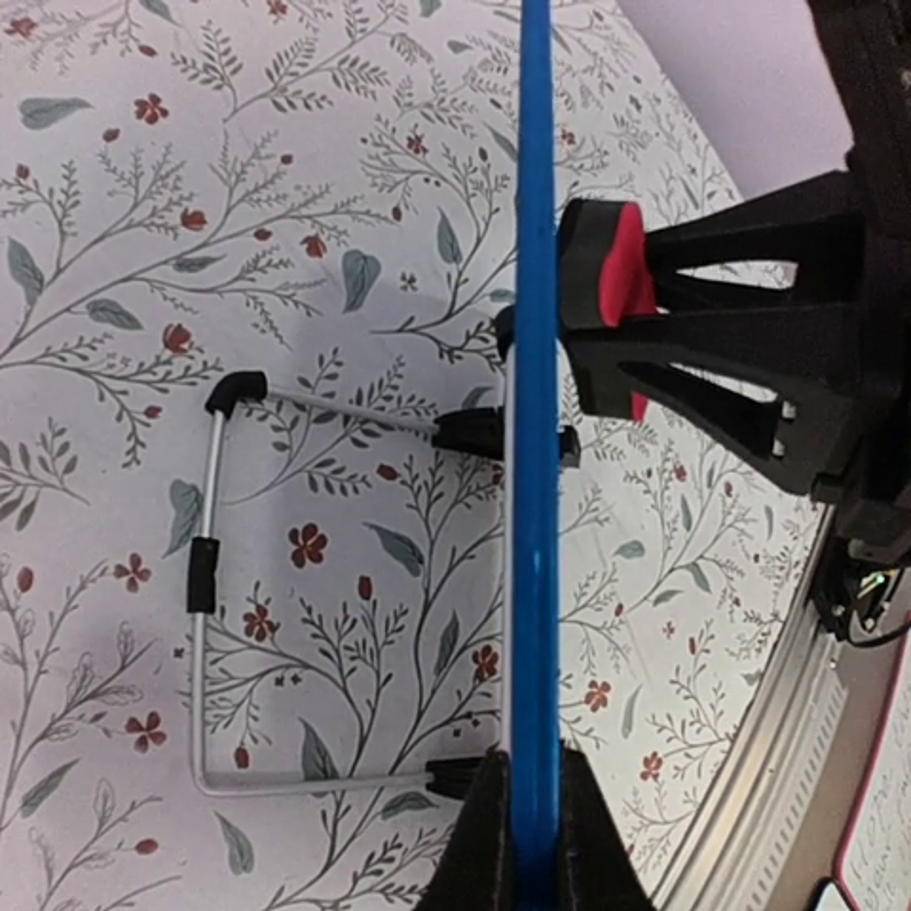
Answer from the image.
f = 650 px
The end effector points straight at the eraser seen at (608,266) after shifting 1.8cm to the right and 6.1cm up.
